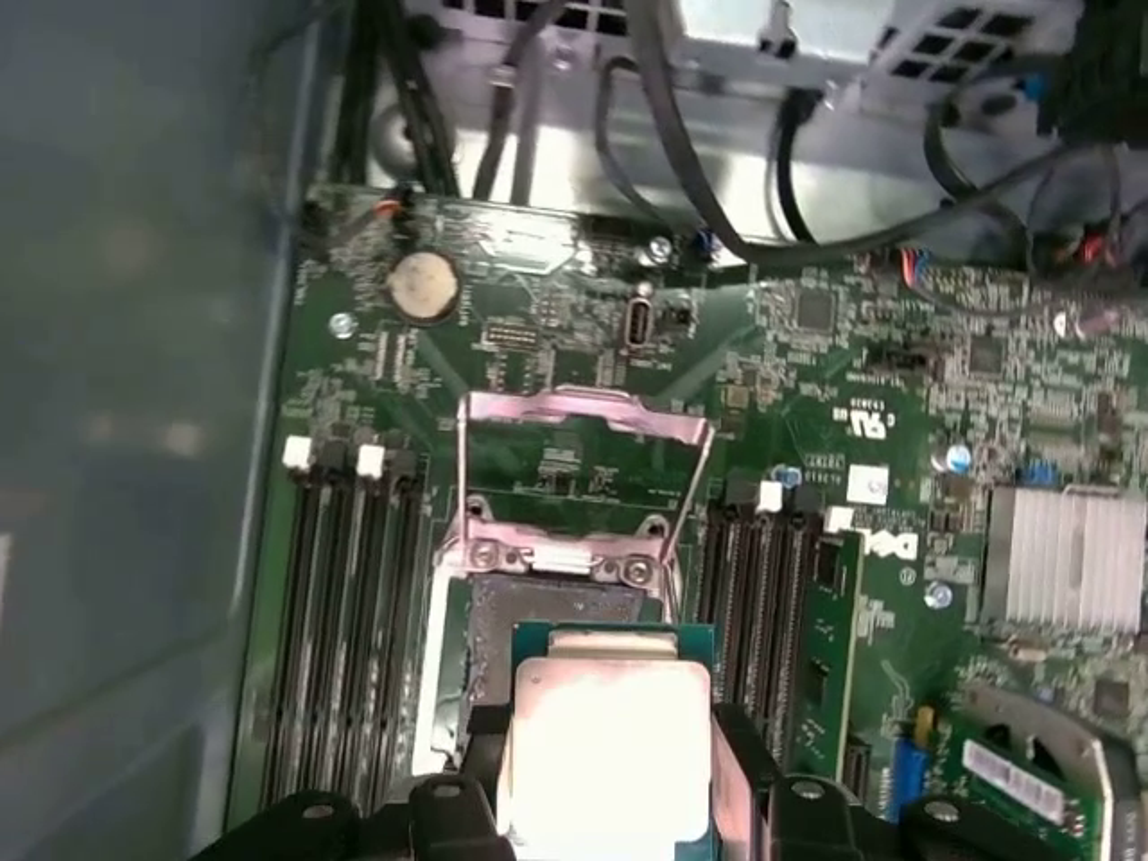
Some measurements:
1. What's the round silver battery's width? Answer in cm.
Something like 2.1 centimeters.
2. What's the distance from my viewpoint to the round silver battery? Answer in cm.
I'd say 21.3 centimeters.
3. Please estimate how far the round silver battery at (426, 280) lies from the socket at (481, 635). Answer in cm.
That's roughly 10.8 centimeters.
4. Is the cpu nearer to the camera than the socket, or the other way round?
The cpu, by the look of it.
